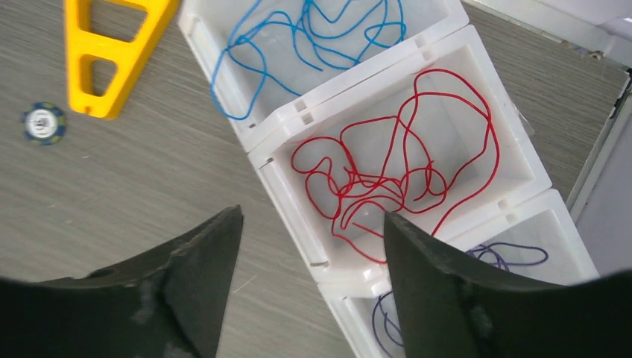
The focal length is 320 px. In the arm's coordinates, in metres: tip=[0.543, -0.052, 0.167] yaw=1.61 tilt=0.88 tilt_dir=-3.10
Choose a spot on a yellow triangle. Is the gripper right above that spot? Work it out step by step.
Yellow triangle: pixel (91, 46)
Going straight down, the gripper lands at: (315, 198)
Offset right in the picture ≈ -0.197 m
Offset up in the picture ≈ 0.133 m
Picture right, in the arm's axes = (cos(yaw), sin(yaw)) = (cos(1.61), sin(1.61)) = (-0.039, 0.999)
Picture up, in the arm's axes = (-sin(yaw), cos(yaw)) = (-0.999, -0.039)
Move = offset right × picture right + offset up × picture up = -0.197 × (-0.039, 0.999) + 0.133 × (-0.999, -0.039) = (-0.125, -0.202) m
Target = tip + move = (0.543, -0.052) + (-0.125, -0.202) = (0.418, -0.254) m
Length of the move = √((-0.125)² + (-0.202)²) = 0.238 m
Lined up (within 0.02 m)? 0.238 ≥ 0.02, so no
